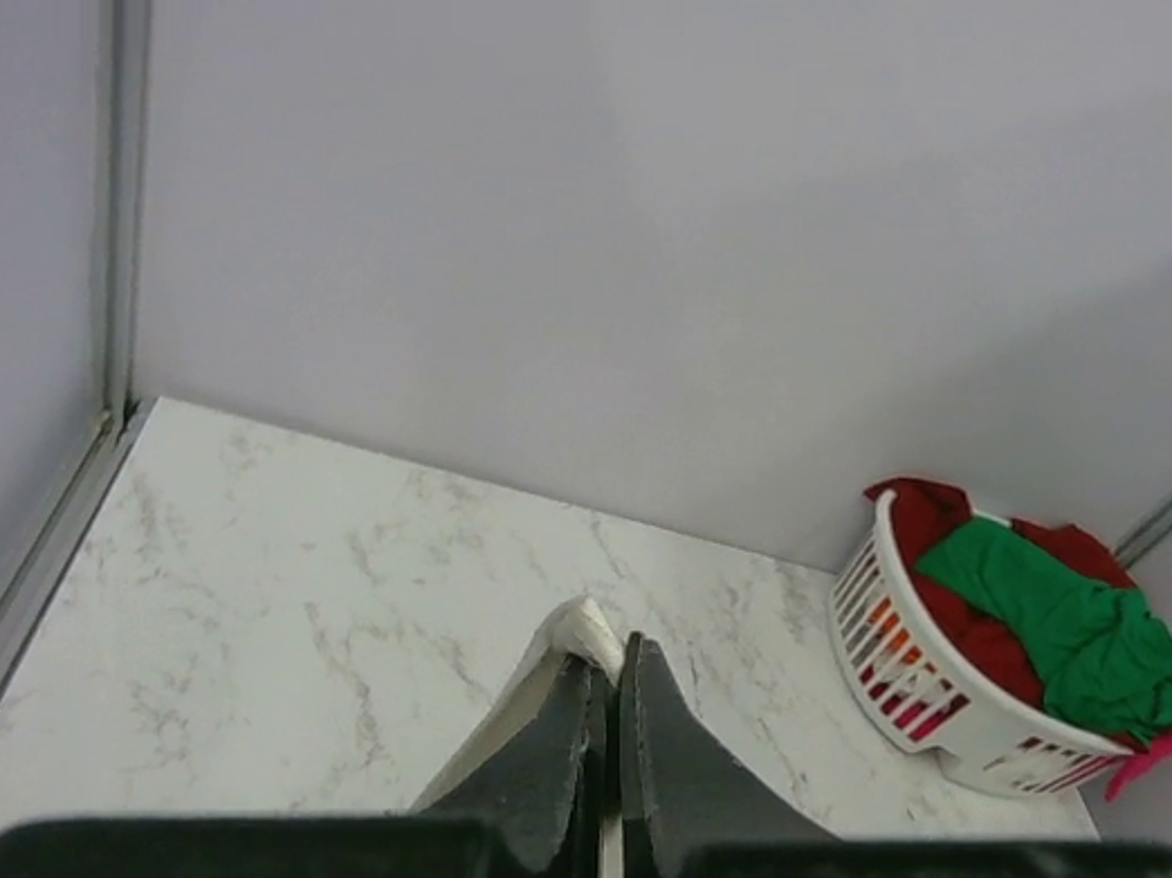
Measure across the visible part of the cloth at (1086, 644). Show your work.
True size ~ 30.1 cm
Edges: (973, 519), (1163, 729)
Size in pixels = sqrt((1163 - 973)**2 + (729 - 519)**2) = 283 px
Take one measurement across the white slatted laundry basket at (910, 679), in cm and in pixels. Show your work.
True size ~ 33.1 cm
Edges: (847, 568), (1051, 792)
Size in pixels = sqrt((1051 - 847)**2 + (792 - 568)**2) = 303 px
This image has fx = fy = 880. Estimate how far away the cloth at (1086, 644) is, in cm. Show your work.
Depth = focal length * true size / size in pixels = 880 * 30.1 / 283 = 93.6 cm
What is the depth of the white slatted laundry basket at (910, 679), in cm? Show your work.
Depth = focal length * true size / size in pixels = 880 * 33.1 / 303 = 96.1 cm
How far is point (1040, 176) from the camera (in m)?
0.795
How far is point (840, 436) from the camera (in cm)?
99.7
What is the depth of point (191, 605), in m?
0.747
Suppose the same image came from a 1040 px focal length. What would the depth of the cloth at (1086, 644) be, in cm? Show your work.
Depth = focal length * true size / size in pixels = 1040 * 30.1 / 283 = 110.6 cm
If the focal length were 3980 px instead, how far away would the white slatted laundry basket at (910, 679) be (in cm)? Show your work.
Depth = focal length * true size / size in pixels = 3980 * 33.1 / 303 = 434.8 cm
